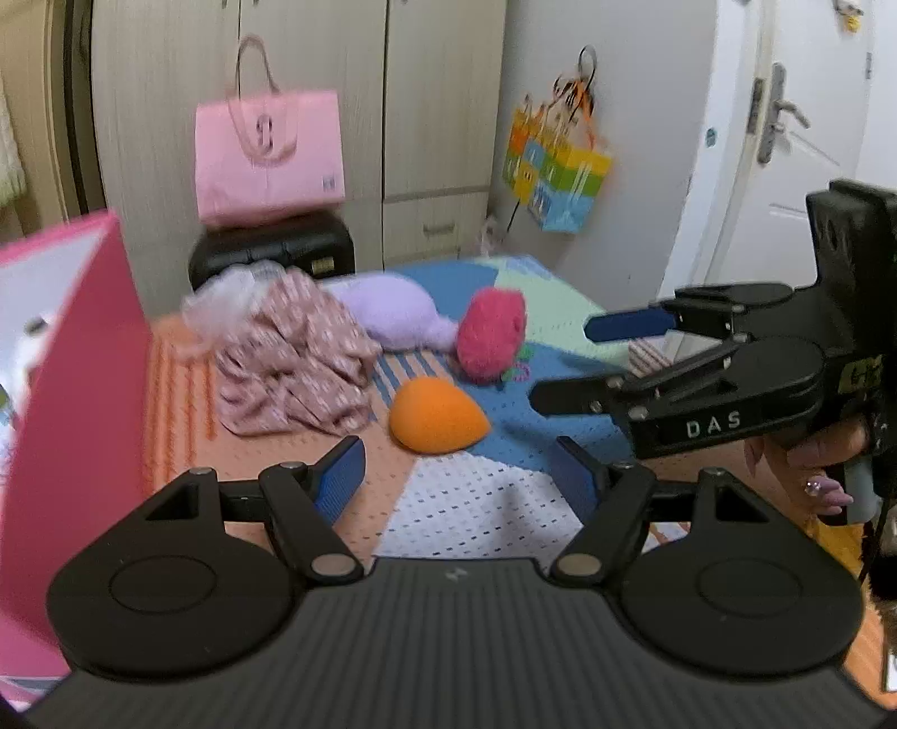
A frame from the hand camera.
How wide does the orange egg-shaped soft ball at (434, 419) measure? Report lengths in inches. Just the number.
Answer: 1.9
